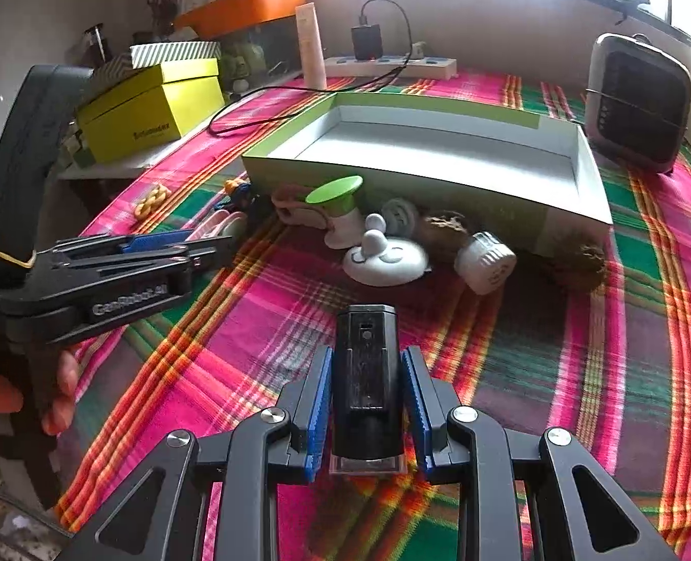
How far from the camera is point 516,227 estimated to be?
15.0 cm

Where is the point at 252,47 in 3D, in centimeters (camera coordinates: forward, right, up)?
(47.1, -19.0, 45.0)

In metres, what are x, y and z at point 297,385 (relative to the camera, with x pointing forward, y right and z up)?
(0.094, -0.015, -0.033)

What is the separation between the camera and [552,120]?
20.2 cm

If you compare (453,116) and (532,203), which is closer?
(532,203)

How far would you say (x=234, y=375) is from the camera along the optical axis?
0.139m

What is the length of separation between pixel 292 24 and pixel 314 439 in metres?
0.743

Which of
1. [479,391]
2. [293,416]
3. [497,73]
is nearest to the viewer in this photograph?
[293,416]

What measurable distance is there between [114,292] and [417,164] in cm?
21.7

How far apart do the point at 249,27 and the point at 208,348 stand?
1.961 ft

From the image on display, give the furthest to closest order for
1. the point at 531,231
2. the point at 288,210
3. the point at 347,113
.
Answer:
the point at 347,113
the point at 288,210
the point at 531,231

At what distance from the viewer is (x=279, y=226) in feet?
0.675

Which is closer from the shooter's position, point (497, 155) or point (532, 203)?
point (532, 203)

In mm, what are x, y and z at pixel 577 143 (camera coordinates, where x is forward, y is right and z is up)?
(193, 193, 115)

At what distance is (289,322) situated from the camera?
15.5 centimetres

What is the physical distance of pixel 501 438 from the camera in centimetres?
6.5

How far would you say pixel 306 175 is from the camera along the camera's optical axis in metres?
0.194

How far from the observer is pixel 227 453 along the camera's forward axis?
68 mm

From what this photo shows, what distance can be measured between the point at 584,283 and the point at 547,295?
0.070ft

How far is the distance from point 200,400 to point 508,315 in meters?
0.153

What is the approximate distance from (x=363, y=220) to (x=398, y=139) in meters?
0.135

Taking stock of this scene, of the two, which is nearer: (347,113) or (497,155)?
(497,155)

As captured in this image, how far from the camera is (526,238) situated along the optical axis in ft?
0.495
